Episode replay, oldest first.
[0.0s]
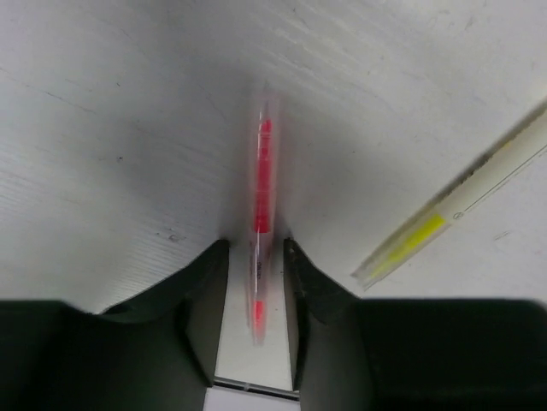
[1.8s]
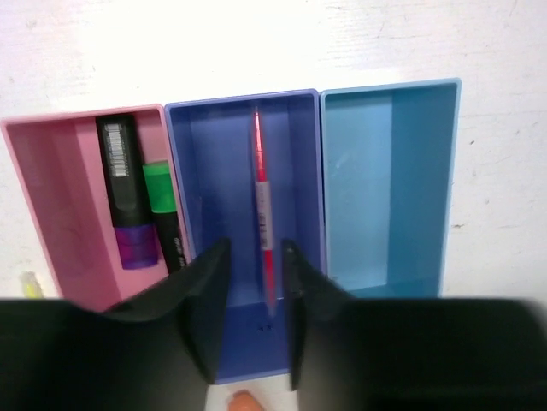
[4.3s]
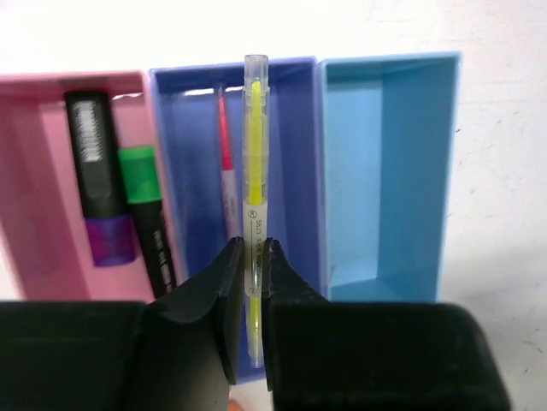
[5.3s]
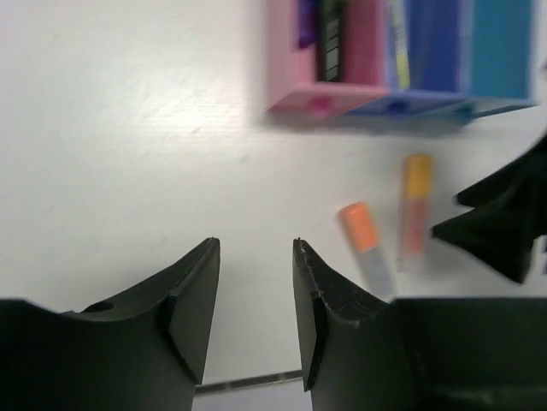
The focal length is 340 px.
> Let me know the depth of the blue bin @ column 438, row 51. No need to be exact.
It's 29 centimetres away.
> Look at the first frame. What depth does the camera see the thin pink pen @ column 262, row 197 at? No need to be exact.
I'd estimate 13 centimetres.
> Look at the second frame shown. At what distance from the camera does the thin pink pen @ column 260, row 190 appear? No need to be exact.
Close to 23 centimetres.
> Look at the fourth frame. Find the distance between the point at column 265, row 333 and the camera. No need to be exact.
31 centimetres from the camera.
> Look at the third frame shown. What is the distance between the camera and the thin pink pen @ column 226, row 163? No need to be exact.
22 centimetres or so.
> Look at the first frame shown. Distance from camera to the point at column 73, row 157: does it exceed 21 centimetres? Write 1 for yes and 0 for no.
0
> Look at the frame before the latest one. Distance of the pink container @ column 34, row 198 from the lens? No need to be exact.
Maybe 18 centimetres.
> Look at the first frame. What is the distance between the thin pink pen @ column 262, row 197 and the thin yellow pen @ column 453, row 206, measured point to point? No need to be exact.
Roughly 7 centimetres.
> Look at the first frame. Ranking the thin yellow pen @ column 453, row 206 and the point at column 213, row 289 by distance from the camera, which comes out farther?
Farther: the thin yellow pen @ column 453, row 206
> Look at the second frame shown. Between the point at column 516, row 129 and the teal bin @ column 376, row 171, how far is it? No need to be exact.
My estimate is 12 centimetres.
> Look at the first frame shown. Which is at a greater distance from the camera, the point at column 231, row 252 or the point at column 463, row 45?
Farther: the point at column 231, row 252
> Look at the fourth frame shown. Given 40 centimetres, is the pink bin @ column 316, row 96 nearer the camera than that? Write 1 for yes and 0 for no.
1
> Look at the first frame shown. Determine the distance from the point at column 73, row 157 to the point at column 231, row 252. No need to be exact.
Approximately 7 centimetres.
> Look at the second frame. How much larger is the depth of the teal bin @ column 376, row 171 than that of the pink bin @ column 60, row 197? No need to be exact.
My estimate is 6 centimetres.
